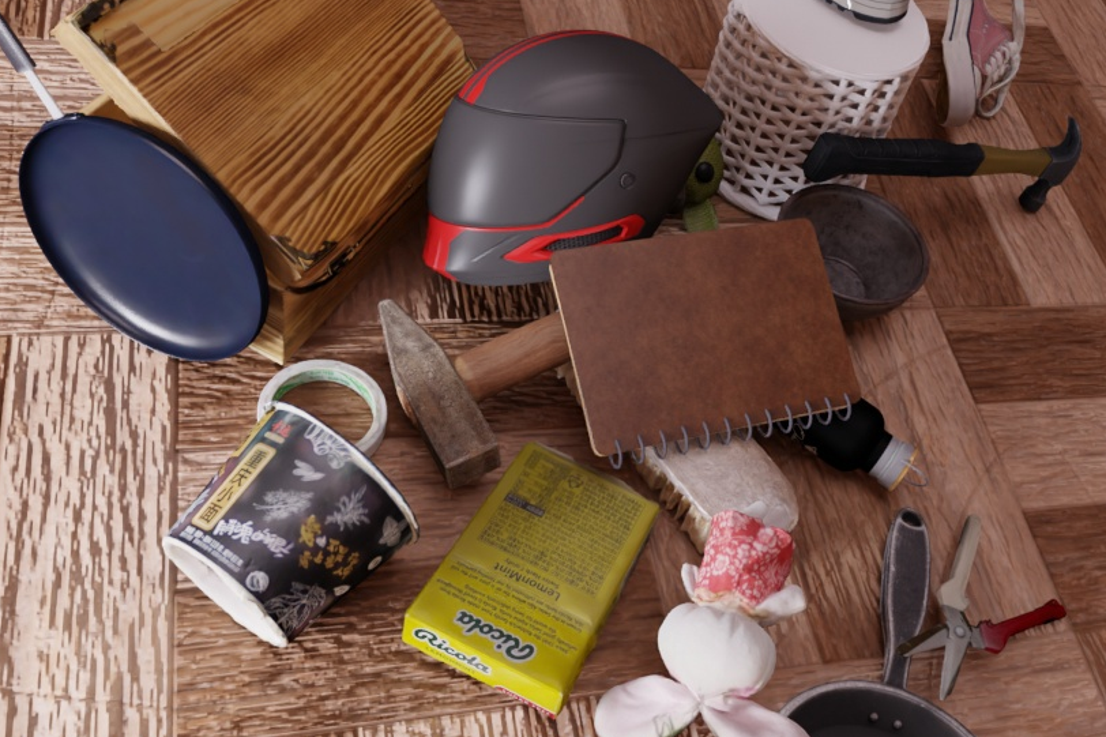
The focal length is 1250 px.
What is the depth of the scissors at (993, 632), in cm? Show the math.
Edges: (942, 701), (1041, 605)
Physical size across the line of sight ≈ 10.5 cm
Size in the image = √((1041 - 942)² + (701 - 605)²) = 138 px
Distance = focal length × physical size / size in the image = 1250 × 10.5 / 138 = 95.1 cm
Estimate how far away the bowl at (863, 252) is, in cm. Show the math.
Edges: (813, 184), (893, 309)
Physical size across the line of sight ≈ 13.6 cm
Size in the image = √((893 - 813)² + (309 - 184)²) = 148 px
Distance = focal length × physical size / size in the image = 1250 × 13.6 / 148 = 114.9 cm
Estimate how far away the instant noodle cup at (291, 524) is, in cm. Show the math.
Edges: (213, 602), (362, 453)
Physical size across the line of sight ≈ 13.8 cm
Size in the image = √((362 - 213)² + (602 - 453)²) = 211 px
Distance = focal length × physical size / size in the image = 1250 × 13.8 / 211 = 81.8 cm
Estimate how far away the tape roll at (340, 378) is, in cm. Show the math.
Edges: (266, 384), (386, 423)
Physical size across the line of sight ≈ 9.5 cm
Size in the image = √((386 - 266)² + (423 - 384)²) = 126 px
Distance = focal length × physical size / size in the image = 1250 × 9.5 / 126 = 94.2 cm
